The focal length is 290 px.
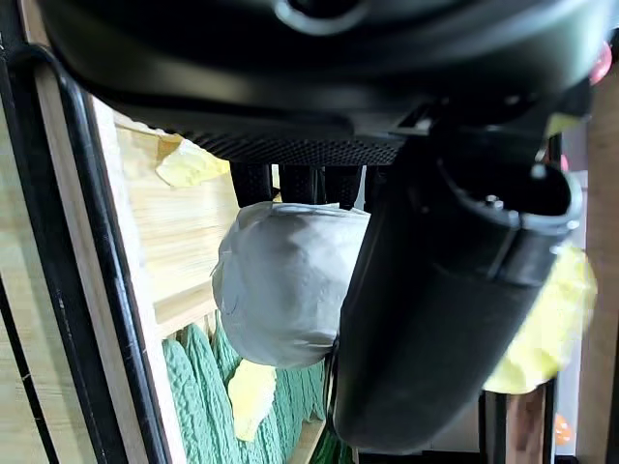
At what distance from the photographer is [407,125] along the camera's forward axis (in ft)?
0.17

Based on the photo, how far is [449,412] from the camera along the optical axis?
0.215 ft

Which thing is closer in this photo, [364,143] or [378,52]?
[378,52]

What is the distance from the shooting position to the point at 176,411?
29.2 cm

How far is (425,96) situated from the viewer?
0.154ft

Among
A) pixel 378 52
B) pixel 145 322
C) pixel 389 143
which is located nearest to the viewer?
pixel 378 52

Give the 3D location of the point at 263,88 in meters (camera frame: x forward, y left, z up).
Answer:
(0.047, 0.010, 0.026)

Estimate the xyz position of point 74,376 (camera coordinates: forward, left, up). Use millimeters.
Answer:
(282, 241, -124)

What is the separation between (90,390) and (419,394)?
345 mm

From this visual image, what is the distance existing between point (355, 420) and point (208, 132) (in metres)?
0.08

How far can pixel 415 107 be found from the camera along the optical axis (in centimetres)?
4.9

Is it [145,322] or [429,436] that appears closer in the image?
[429,436]

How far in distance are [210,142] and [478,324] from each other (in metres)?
0.07

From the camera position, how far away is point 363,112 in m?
0.05

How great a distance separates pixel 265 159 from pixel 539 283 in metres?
0.07

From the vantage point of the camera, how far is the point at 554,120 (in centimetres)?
4.8

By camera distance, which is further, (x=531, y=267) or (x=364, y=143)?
(x=364, y=143)

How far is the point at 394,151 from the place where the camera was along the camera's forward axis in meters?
0.07

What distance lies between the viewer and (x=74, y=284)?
0.26 meters

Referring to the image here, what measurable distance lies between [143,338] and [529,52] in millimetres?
308

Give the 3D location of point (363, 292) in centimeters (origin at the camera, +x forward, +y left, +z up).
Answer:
(6.3, -0.8, -1.0)

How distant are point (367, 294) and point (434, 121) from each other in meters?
0.04

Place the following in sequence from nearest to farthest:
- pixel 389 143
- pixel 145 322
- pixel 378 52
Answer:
pixel 378 52
pixel 389 143
pixel 145 322
